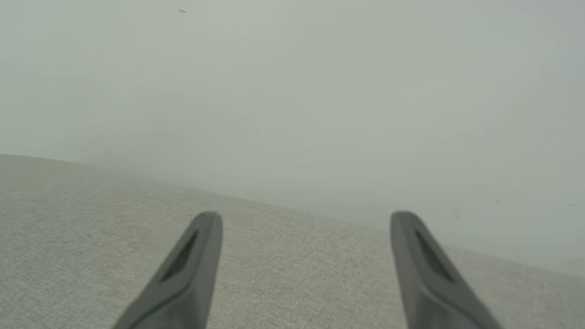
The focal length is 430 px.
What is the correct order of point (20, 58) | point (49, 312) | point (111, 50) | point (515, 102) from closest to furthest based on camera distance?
point (49, 312) → point (515, 102) → point (111, 50) → point (20, 58)

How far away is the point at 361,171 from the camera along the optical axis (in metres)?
0.533

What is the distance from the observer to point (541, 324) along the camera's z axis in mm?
229

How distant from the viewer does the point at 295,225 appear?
13.91 inches

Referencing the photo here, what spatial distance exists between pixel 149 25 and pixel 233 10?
14.1 cm

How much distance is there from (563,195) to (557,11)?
0.599 feet

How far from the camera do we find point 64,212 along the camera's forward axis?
36.7 cm

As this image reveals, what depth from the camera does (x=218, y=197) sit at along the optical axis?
0.426m

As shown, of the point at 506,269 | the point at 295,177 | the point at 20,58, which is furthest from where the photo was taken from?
the point at 20,58

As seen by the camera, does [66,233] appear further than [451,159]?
No

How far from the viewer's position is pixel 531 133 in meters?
0.435

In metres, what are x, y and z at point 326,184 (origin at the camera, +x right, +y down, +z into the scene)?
(0.045, 0.026, 0.561)

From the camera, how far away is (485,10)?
0.422 metres

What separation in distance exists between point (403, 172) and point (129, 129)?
441 mm

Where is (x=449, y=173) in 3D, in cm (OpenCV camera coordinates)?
(18.0, 1.0, 48.4)

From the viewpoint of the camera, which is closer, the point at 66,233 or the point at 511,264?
the point at 511,264

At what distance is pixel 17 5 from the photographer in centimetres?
72.4

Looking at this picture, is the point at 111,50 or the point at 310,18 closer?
the point at 310,18

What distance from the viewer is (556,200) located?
1.447 ft

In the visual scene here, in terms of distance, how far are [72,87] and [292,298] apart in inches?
25.10

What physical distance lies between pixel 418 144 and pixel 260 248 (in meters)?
0.263

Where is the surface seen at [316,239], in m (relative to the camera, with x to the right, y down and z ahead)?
(0.019, 0.058, 0.329)

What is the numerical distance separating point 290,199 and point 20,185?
317 mm
